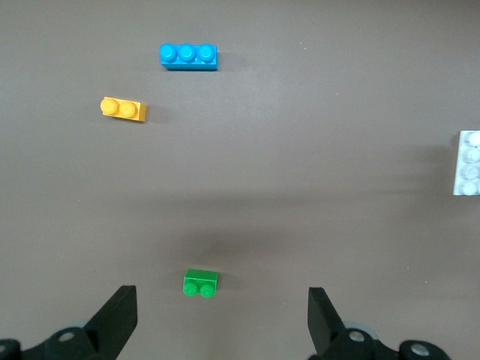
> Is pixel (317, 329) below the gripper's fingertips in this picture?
yes
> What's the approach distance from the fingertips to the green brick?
382mm
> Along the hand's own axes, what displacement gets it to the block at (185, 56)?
83mm to the left, 240mm up, 328mm forward
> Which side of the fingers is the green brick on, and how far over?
71mm to the left
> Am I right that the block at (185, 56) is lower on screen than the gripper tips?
no
